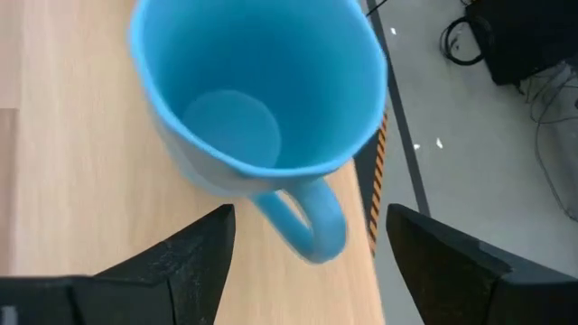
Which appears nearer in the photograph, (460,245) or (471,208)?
(460,245)

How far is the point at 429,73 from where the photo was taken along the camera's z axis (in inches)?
67.42

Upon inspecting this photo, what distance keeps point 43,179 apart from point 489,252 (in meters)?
0.183

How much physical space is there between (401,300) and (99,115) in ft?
4.641

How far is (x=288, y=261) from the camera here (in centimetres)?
17.5

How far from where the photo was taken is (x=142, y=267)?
2.40 inches

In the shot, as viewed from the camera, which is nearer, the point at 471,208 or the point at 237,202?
the point at 237,202

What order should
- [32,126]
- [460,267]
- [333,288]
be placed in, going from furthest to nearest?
[333,288] > [32,126] > [460,267]

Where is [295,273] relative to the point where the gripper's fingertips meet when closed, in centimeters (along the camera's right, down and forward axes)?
(-0.6, 4.7, 6.6)

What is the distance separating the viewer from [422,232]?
3.28 inches

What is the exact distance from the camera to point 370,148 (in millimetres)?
1435

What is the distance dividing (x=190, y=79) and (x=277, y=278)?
119mm

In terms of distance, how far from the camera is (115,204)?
0.150 meters

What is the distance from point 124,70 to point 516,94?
2461 mm

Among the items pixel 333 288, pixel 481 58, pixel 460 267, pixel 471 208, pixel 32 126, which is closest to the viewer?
pixel 460 267

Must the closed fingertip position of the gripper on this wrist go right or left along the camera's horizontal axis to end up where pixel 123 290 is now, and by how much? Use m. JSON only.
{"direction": "left", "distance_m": 0.036}

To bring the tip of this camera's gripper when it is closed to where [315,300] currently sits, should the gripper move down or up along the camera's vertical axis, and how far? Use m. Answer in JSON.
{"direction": "down", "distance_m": 0.063}

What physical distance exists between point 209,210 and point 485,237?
1.800m

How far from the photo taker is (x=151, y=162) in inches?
6.38

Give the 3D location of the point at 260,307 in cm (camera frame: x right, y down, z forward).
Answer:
(-1.5, 8.0, 16.3)

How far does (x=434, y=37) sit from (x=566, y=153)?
1232 millimetres

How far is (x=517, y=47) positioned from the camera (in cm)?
171.9

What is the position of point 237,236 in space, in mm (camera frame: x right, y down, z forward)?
(-29, 41, 168)

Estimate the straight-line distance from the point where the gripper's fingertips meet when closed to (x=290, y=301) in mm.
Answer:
87

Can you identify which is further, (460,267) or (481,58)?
(481,58)

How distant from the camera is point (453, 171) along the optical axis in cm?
158.8

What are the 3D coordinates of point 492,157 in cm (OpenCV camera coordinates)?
(121.7, -3.8, 172.1)
